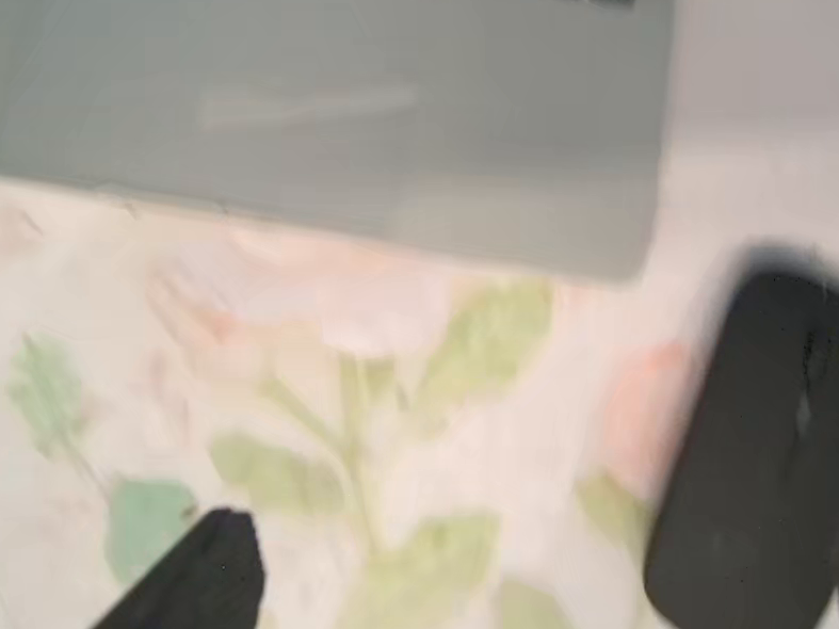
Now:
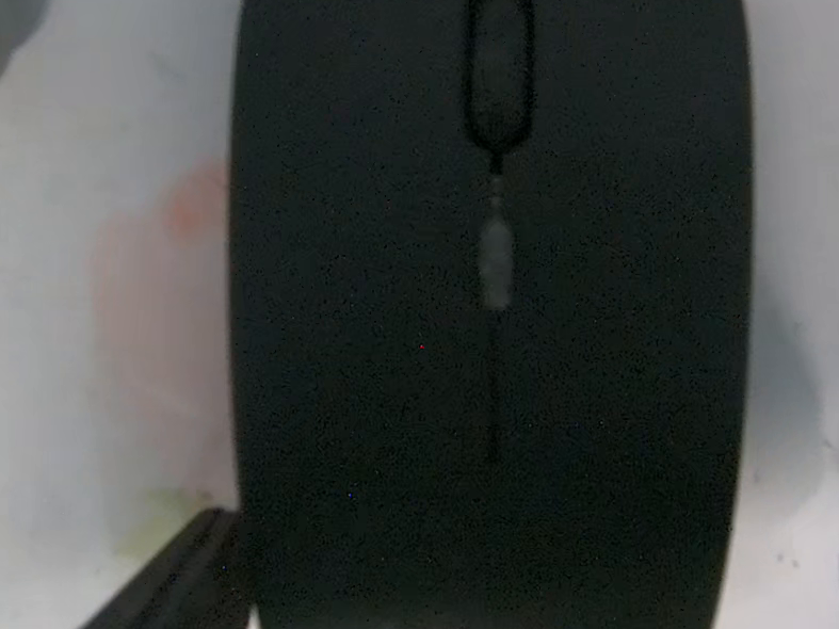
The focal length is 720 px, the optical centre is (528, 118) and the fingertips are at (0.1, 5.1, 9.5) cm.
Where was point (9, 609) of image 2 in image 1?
[515, 490]
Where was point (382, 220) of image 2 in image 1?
[754, 392]
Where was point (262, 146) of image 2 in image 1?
[720, 349]
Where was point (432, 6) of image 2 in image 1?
[794, 331]
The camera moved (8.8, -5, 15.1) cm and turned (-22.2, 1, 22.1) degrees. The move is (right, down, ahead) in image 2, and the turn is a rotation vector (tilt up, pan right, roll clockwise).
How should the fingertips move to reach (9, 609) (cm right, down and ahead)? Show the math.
Same point in image 1: (515, 490)
Lens distortion: small
With the camera's turn undone = (515, 490) rotated by (22.2, -1, -22.1) degrees = (580, 171)
Parallax in x = 580 - 9 = 571 px
Pixels from centre = 580 - 528 = 52 px
Depth = (focal length * move right - pixels from centre * move ahead) / parallax = (720 * 8.8 - 52 * 15.1) / 571 = (6336 - 785.2) / 571 = 5550.8 / 571 = 9.7 cm
Right of the camera ~ -7.1 cm
Down from the camera ~ 6.2 cm
From the fingertips = (right, down, depth) - fingertips = (-7.1, 6.2, 9.7) - (0.1, 5.1, 9.5) = (-7.2, 1.1, 0.2) cm
Between the fingers? no
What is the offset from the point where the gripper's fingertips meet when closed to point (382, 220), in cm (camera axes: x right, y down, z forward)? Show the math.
Same point in image 1: (754, 392)
Lens distortion: small
With the camera's turn undone = (754, 392) rotated by (22.2, -1, -22.1) degrees = (761, 11)
Parallax in x = 761 - 382 = 379 px
Pixels from centre = 761 - 528 = 233 px
Depth = (focal length * move right - pixels from centre * move ahead) / parallax = (720 * 8.8 - 233 * 15.1) / 379 = (6336 - 3518.3) / 379 = 2817.7 / 379 = 7.4 cm
Right of the camera = (x - centre x) * depth / focal length = (382 - 528) * 7.4 / 720 = -1.5 cm
Down from the camera = (y - centre y) * depth / focal length = (220 - 118) * 7.4 / 720 = 1.0 cm
From the fingertips = (right, down, depth) - fingertips = (-1.5, 1.0, 7.4) - (0.1, 5.1, 9.5) = (-1.6, -4.1, -2.1) cm
Between the fingers? no
